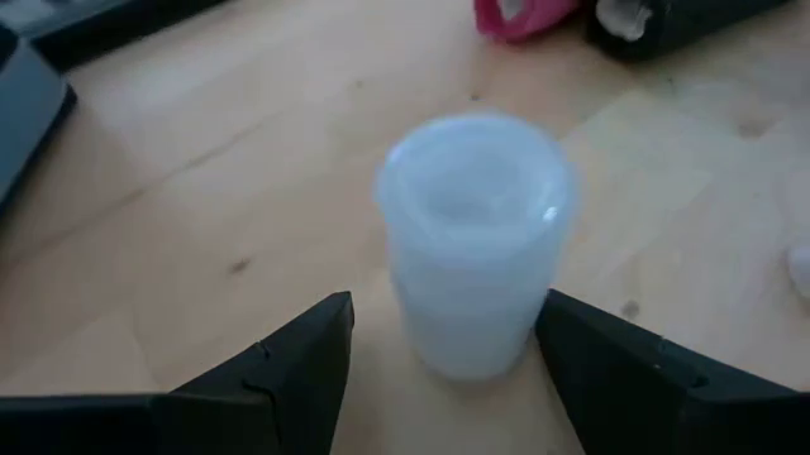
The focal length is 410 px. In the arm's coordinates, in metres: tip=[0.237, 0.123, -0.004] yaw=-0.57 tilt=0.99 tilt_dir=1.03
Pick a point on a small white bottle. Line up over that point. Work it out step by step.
Small white bottle: pixel (471, 240)
Spot straight below the gripper: (446, 302)
Gap right in the picture: about 0.004 m
Gap up in the picture: about -0.009 m (as if seen from straight overhead; perspective puts the point's pixel above the landing spot)
Picture right, in the arm's axes = (cos(yaw), sin(yaw)) = (cos(-0.57), sin(-0.57)) = (0.842, -0.540)
Picture up, in the arm's axes = (-sin(yaw), cos(yaw)) = (0.540, 0.842)
Move = gap right * picture right + gap up * picture up = 0.004 * (0.842, -0.540) + (-0.009) * (0.540, 0.842) = (-0.001, -0.010) m
Target = tip + move = (0.237, 0.123) + (-0.001, -0.010) = (0.236, 0.113) m
Distance to move = sqrt((-0.001)^2 + (-0.010)^2) = 0.010 m
Already lined up (within 0.02 m)? 0.010 < 0.02, so yes
